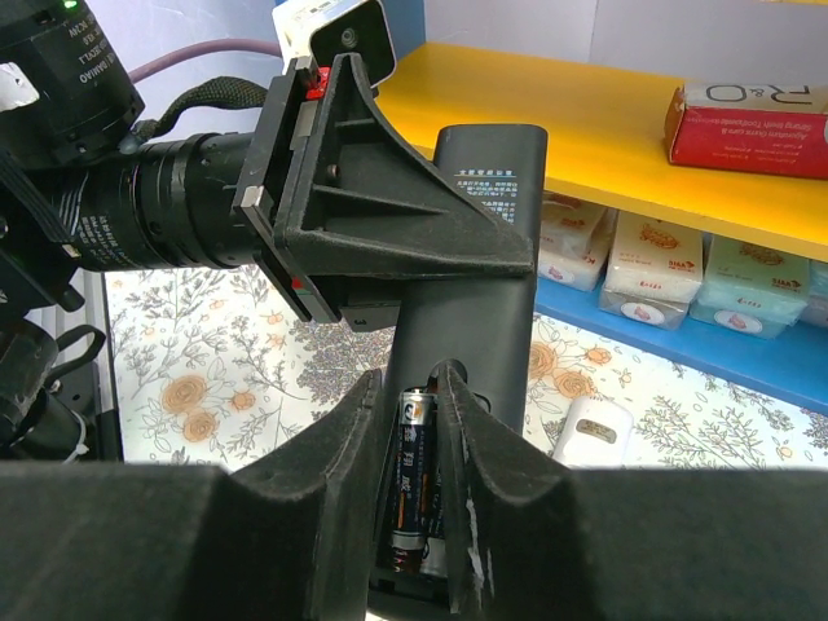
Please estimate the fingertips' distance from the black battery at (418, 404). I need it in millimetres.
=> 8 millimetres
